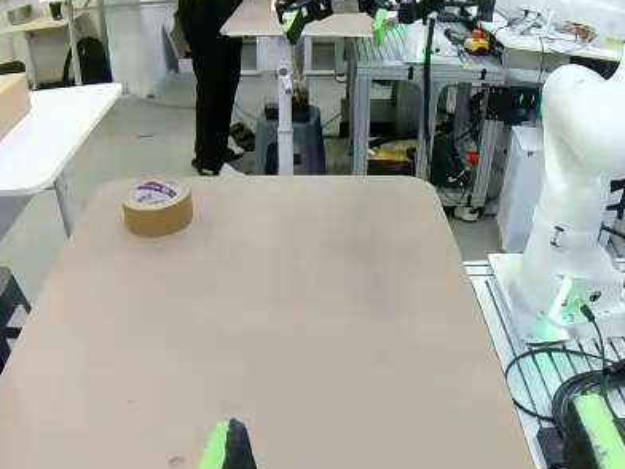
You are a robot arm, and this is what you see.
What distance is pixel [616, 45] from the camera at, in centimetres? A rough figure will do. 209 cm
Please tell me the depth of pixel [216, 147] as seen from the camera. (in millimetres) 2665 mm
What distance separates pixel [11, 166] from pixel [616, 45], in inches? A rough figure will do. 88 in
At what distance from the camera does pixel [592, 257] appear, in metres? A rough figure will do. 0.86 m
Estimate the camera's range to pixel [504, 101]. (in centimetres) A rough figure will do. 235 cm
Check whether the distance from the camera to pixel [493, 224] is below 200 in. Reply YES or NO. YES
